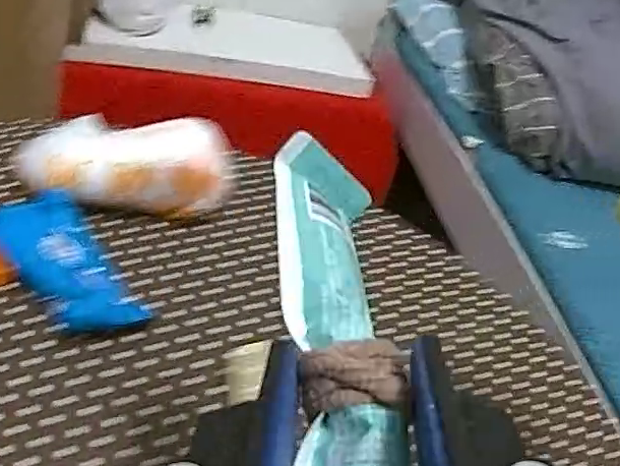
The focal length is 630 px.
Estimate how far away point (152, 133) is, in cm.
33.8
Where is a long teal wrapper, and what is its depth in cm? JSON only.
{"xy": [332, 277], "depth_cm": 14.3}
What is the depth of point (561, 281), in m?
0.933
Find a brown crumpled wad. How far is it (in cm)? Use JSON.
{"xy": [352, 377], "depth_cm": 11.6}
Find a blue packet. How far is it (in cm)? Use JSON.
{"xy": [69, 272], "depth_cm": 28.2}
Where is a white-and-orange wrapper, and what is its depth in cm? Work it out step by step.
Location: (126, 167)
Endpoints: (125, 209), (126, 128)
Size in pixels = sqrt((126 - 125)^2 + (209 - 128)^2) = 81 px
True size ≈ 4.5 cm
Distance from the camera = focal length * true size / size in pixels = 630 * 4.5 / 81 = 35.0 cm
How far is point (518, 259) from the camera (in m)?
1.005
